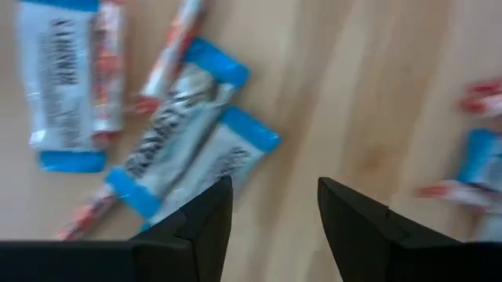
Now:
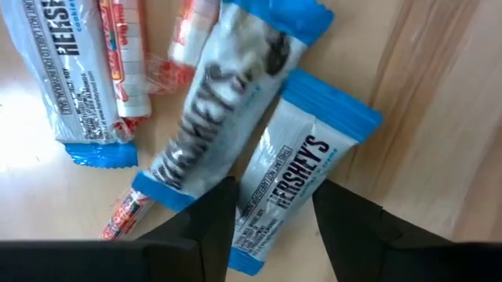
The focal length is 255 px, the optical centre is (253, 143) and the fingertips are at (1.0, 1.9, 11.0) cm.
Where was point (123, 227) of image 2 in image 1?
[83, 224]
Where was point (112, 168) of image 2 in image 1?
[82, 171]
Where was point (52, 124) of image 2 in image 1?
[37, 134]
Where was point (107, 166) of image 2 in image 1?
[78, 170]
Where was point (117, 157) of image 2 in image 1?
[88, 162]
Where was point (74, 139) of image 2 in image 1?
[54, 147]
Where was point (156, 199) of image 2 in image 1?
[119, 194]
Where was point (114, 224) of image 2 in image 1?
[75, 220]
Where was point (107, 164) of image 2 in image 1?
[79, 168]
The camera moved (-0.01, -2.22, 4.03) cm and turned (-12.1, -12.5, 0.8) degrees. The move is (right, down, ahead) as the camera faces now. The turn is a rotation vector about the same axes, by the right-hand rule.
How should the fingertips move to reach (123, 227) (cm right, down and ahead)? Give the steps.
In image 1: (83, 224)
Lens distortion: small
With the camera's turn undone = (83, 224) rotated by (12.1, 12.5, -0.8) degrees = (160, 164)
Shift in y = 164 − 227 = -63 px
Pixels from centre = 164 − 143 = 21 px
Depth = (focal length × move down − pixels from centre × move ahead) / shift = (255 × (-2.22) − 21 × 4.03) / (-63) = (-566.1 − 84.63) / (-63) = -650.73 / (-63) = 10.3 cm
Right of the camera = (x − centre x) × depth / focal length = (123 − 253) × 10.3 / 255 = -5.3 cm
Down from the camera = (y − centre y) × depth / focal length = (227 − 143) × 10.3 / 255 = 3.4 cm
Offset = (right, down, depth) − fingertips = (-5.3, 3.4, 10.3) − (1.0, 1.9, 11.0) = (-6.3, 1.5, -0.7) cm
Would closing now pinch that exact spot? no
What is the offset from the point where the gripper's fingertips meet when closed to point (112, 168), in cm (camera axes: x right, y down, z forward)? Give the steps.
In image 1: (82, 171)
Lens distortion: small
With the camera's turn undone = (82, 171) rotated by (12.1, 12.5, -0.8) degrees = (154, 118)
Shift in y = 118 − 168 = -50 px
Pixels from centre = 118 − 143 = -25 px
Depth = (focal length × move down − pixels from centre × move ahead) / shift = (255 × (-2.22) − (-25) × 4.03) / (-50) = (-566.1 − (-100.75)) / (-50) = -465.35 / (-50) = 9.3 cm
Right of the camera = (x − centre x) × depth / focal length = (112 − 253) × 9.3 / 255 = -5.1 cm
Down from the camera = (y − centre y) × depth / focal length = (168 − 143) × 9.3 / 255 = 0.9 cm
Offset = (right, down, depth) − fingertips = (-5.1, 0.9, 9.3) − (1.0, 1.9, 11.0) = (-6.1, -1.0, -1.7) cm
Would closing now pinch that exact spot? no
